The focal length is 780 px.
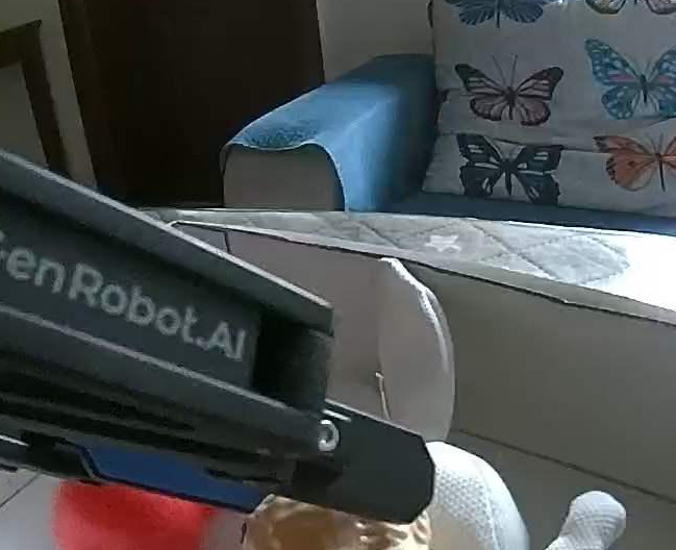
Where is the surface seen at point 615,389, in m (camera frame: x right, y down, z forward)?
(0.089, 0.035, 0.236)

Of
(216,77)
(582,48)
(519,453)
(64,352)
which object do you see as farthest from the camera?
(216,77)

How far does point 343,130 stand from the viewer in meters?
1.257

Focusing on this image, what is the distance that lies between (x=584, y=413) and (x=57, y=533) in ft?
0.566

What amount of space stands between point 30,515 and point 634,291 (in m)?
0.309

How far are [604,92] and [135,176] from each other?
165.3cm

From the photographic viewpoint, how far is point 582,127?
1409 mm

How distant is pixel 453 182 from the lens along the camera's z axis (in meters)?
1.467

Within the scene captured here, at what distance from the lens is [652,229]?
4.136ft

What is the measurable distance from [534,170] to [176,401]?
1.407 metres

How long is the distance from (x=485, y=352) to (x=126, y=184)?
7.937 feet

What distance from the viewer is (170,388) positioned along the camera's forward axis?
0.260ft

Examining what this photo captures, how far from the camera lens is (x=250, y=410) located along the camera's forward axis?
0.086 meters

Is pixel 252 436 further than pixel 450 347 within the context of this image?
No

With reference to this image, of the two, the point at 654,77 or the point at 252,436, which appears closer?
the point at 252,436

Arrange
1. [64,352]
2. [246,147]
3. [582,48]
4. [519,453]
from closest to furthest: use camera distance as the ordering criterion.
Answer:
[64,352] → [519,453] → [246,147] → [582,48]

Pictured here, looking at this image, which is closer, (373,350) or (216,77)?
(373,350)

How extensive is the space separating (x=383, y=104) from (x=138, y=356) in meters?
1.380

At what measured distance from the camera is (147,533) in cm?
20.8

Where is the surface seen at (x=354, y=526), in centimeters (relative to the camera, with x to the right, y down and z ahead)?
(0.3, 4.3, 12.9)

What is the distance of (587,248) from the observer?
443 millimetres

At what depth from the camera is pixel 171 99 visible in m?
2.490

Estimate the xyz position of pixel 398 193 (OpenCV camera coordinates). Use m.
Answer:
(0.112, -0.156, 1.456)
